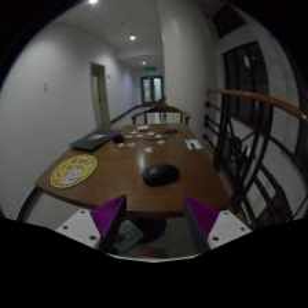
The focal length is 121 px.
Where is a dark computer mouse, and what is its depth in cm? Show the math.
Location: (161, 173)
Edges: (142, 175), (179, 175)
Apparent size = 179 - 142 = 37 px
Physical size ≈ 10.5 cm
Depth = focal length × physical size / apparent size = 121 × 10.5 / 37 = 34.3 cm
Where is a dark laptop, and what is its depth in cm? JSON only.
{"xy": [94, 140], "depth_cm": 61.9}
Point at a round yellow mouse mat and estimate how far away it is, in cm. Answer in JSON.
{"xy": [73, 171], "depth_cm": 38.3}
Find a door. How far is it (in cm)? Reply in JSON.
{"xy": [150, 88], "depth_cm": 634.1}
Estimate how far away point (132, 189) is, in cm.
31.3
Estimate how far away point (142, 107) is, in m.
6.65
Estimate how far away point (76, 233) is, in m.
0.06
